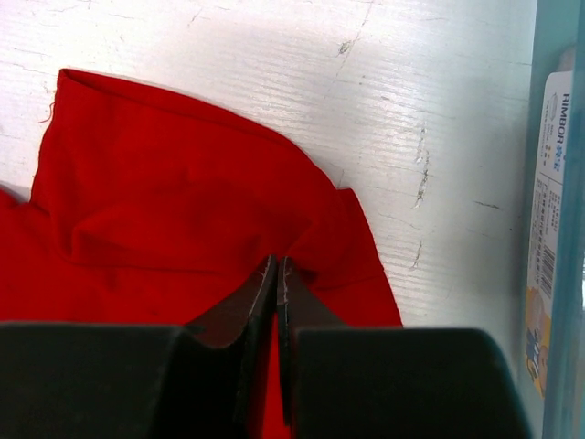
Input: How far from the camera would you say point x=37, y=144 is, in cm?
Output: 18 centimetres
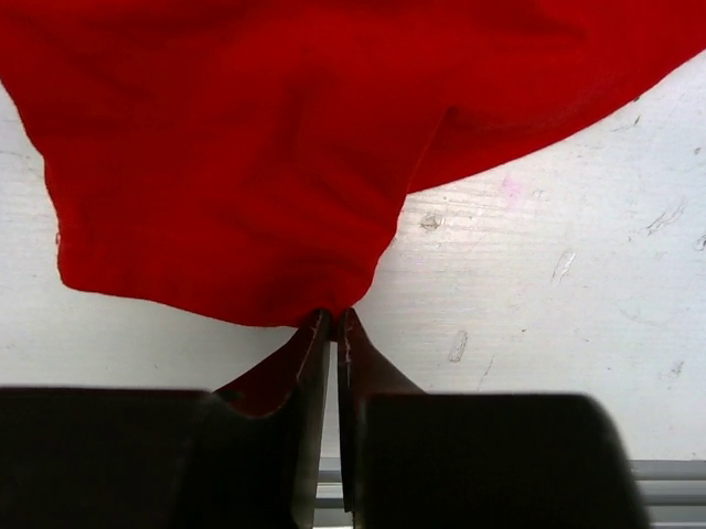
Input: How far from the camera would you say point x=621, y=240 is, in cm?
Output: 15 centimetres
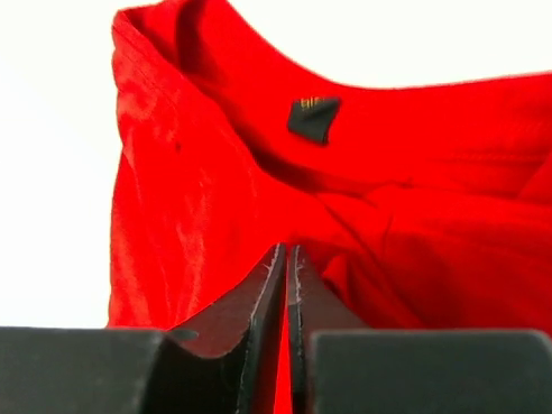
Input: How far from the camera would you say point x=26, y=202 is, in cm?
Output: 36 centimetres
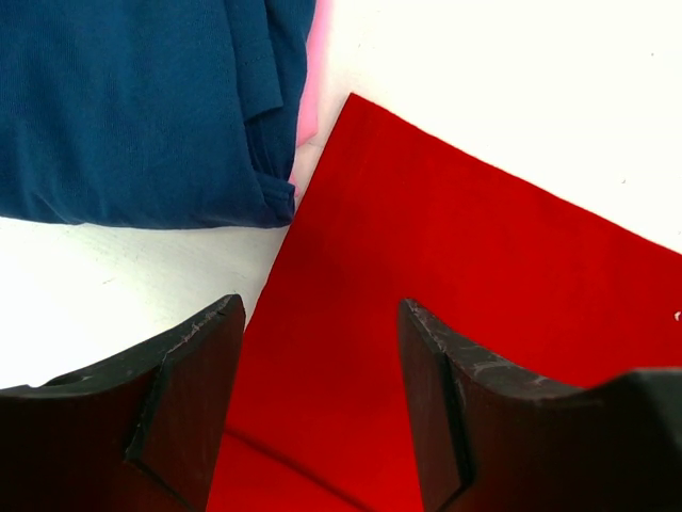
Input: How far from the camera would you say point x=246, y=366 is, in cm?
Output: 22 centimetres
